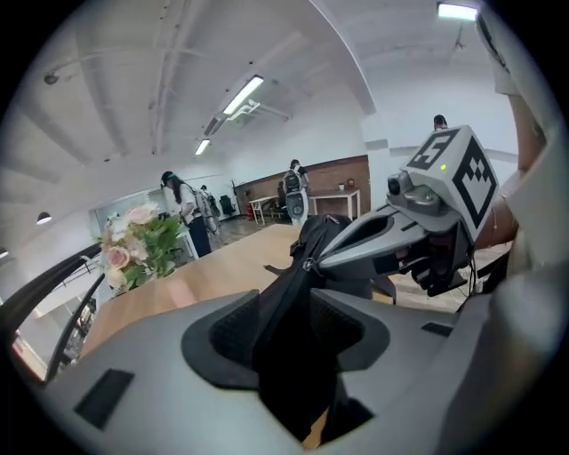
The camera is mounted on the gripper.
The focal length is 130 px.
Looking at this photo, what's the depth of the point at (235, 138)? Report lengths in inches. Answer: 161.6 in
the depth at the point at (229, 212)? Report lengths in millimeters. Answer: 5257 mm
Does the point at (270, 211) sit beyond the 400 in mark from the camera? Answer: No
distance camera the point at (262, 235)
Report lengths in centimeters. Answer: 81.5 cm
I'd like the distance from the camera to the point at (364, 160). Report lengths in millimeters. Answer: 2351 mm
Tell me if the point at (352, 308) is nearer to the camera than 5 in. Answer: Yes
